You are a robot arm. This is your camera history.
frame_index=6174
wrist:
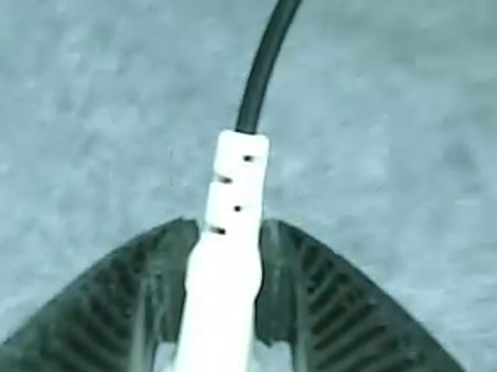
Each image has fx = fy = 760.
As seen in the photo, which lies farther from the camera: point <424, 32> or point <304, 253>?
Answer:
point <424, 32>
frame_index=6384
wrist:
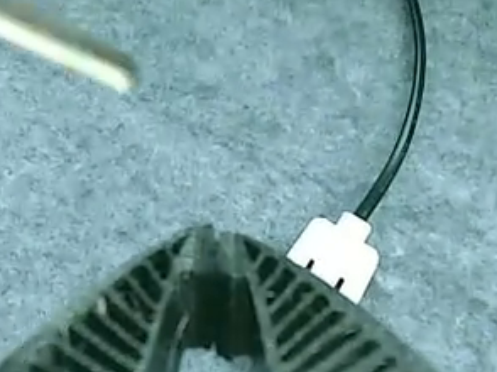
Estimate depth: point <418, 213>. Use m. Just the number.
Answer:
0.280
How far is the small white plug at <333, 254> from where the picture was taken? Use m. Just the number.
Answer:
0.266
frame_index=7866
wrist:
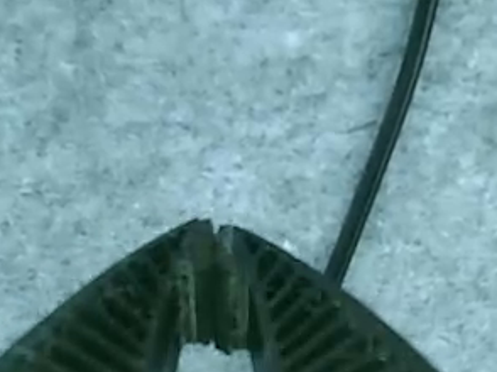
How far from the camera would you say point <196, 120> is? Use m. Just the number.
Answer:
0.142
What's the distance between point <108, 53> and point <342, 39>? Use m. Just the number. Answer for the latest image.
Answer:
0.043
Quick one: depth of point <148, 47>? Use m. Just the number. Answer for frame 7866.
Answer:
0.139
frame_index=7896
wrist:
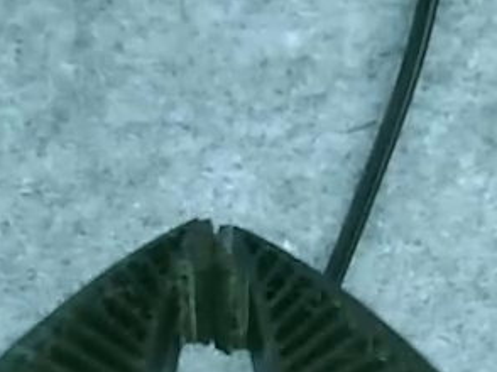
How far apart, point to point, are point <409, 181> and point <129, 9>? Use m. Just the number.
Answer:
0.061
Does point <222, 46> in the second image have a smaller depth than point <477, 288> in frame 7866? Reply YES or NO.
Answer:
NO
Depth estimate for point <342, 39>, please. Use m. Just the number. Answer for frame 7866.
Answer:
0.135
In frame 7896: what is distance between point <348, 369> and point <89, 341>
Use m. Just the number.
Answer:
0.032
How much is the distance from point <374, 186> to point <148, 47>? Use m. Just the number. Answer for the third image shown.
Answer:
0.048
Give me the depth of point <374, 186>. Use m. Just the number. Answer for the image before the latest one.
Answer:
0.138
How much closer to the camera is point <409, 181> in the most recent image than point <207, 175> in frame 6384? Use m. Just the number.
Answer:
0.154
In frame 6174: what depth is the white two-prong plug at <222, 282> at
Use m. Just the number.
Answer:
0.116
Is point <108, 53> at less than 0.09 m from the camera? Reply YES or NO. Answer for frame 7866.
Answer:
NO
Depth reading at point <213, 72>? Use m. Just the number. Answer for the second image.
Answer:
0.306
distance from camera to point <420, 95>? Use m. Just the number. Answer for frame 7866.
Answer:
0.137
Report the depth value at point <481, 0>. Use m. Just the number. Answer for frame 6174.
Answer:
0.201
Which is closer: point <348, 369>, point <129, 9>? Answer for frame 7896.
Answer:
point <348, 369>
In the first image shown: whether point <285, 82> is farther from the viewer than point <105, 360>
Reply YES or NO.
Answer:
YES
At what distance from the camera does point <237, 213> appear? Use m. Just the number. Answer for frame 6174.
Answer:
0.122
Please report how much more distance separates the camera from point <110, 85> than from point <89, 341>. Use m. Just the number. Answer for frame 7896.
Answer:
0.043
